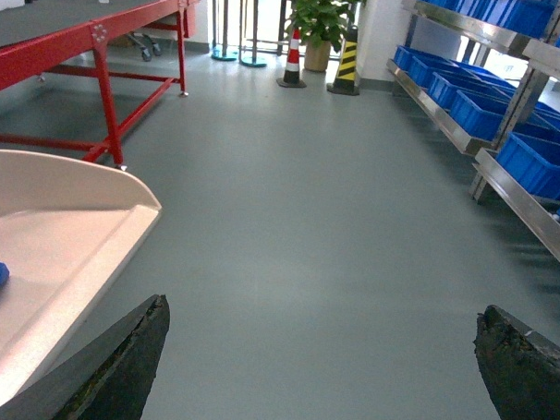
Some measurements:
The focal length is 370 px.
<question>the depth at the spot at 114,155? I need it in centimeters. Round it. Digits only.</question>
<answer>222</answer>
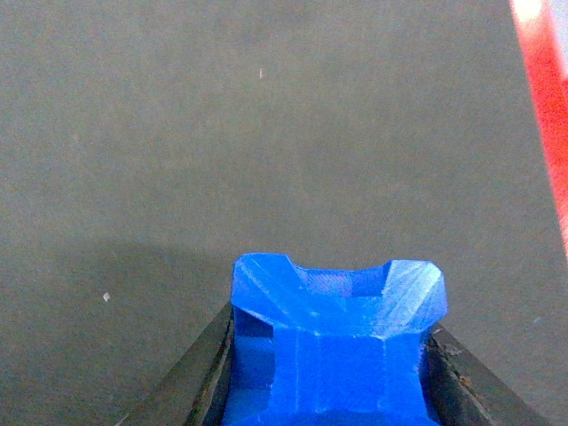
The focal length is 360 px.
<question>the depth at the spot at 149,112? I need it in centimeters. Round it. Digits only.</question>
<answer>29</answer>
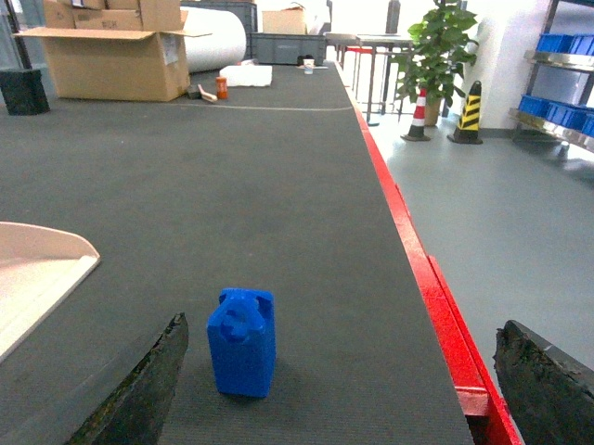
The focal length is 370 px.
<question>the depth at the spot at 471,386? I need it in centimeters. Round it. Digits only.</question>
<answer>33</answer>
